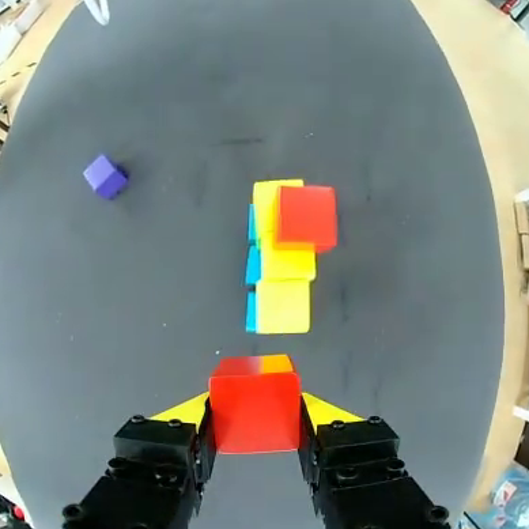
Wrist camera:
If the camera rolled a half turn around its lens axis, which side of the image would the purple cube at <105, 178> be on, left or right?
right
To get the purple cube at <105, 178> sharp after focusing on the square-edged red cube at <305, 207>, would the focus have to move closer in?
no
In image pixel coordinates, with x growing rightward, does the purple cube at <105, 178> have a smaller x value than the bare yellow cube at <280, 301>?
yes
